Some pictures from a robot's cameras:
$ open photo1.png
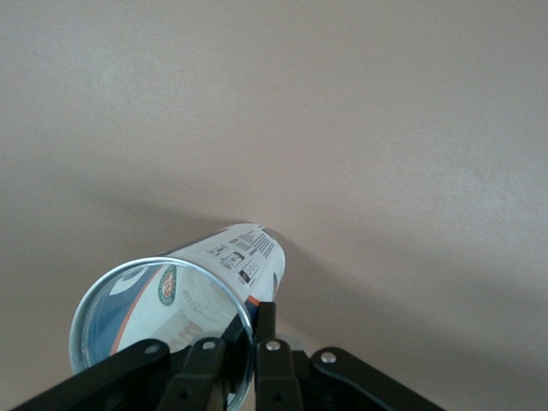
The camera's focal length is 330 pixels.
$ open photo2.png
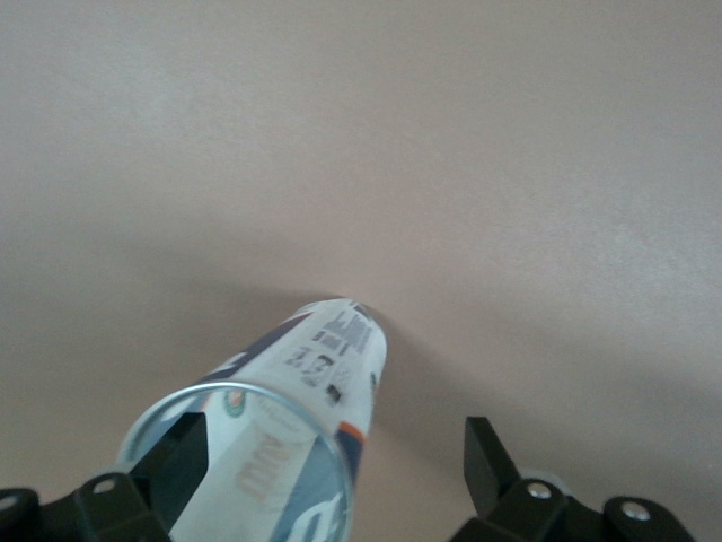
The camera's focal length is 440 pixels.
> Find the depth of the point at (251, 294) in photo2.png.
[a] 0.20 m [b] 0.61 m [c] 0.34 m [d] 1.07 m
c
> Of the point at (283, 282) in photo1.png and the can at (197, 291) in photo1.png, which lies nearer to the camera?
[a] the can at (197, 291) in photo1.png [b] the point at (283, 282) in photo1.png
a
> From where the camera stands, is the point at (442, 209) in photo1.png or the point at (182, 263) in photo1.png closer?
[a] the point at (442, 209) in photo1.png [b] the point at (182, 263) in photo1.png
b
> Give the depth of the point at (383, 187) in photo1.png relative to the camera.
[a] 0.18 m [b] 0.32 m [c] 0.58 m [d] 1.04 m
b
